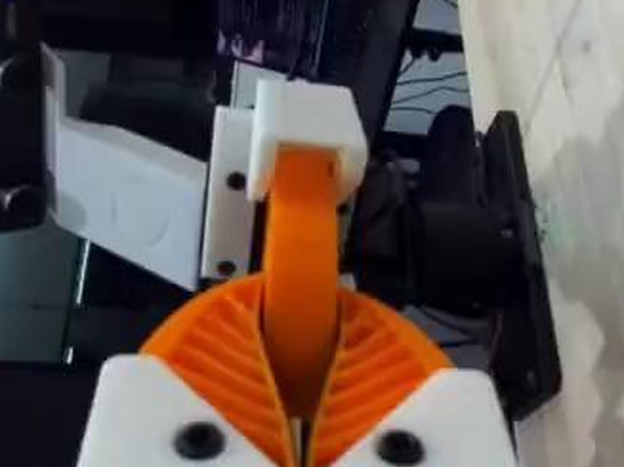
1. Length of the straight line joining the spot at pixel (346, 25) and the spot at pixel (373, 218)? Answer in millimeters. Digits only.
809
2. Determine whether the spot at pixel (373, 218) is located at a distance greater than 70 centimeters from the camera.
no
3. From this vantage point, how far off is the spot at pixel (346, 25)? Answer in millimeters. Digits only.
1080
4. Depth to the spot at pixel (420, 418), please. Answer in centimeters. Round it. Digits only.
12
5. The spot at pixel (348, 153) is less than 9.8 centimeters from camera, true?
no
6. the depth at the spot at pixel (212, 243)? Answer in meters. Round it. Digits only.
0.28
